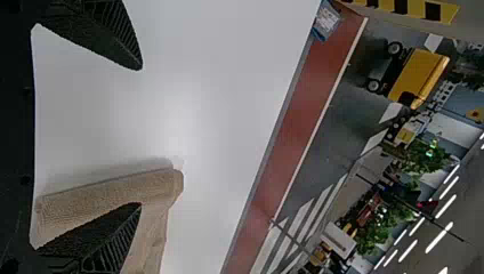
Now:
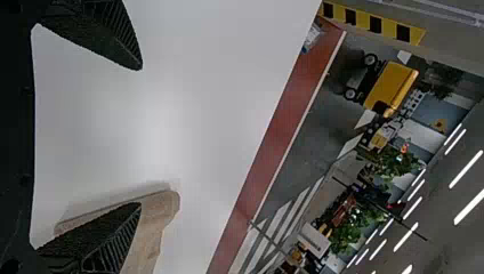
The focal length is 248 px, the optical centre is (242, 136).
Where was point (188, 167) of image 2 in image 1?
[192, 143]
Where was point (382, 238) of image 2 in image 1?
[413, 238]
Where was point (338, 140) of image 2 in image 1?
[361, 136]
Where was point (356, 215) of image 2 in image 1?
[383, 214]
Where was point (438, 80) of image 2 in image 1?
[472, 69]
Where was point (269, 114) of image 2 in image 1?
[284, 88]
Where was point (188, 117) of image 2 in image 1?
[188, 80]
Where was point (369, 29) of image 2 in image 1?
[393, 10]
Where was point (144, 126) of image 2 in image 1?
[133, 85]
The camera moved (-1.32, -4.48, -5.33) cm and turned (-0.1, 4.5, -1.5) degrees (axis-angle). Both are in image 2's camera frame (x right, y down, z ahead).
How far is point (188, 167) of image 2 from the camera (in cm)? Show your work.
Match in image 1: (192, 143)
Lens distortion: small
Corrected for the turn = (192, 143) rotated by (0.1, -4.5, 1.5) degrees = (171, 141)
Parallax in y = 141 - 167 = -26 px
Pixels from centre = 141 - 136 = 5 px
Depth = (focal length * move down - pixels from centre * move ahead) / parallax = (248 * (-4.48) - 5 * (-5.33)) / (-26) = (-1111.04 - (-26.65)) / (-26) = -1084.39 / (-26) = 41.7 cm
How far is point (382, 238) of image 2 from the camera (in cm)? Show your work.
Match in image 1: (413, 238)
Lens distortion: small
Corrected for the turn = (413, 238) rotated by (0.1, -4.5, 1.5) degrees = (383, 237)
Parallax in x = 383 - 382 = 1 px, too small to triangulate
Estimated depth ≈ 789.0 cm
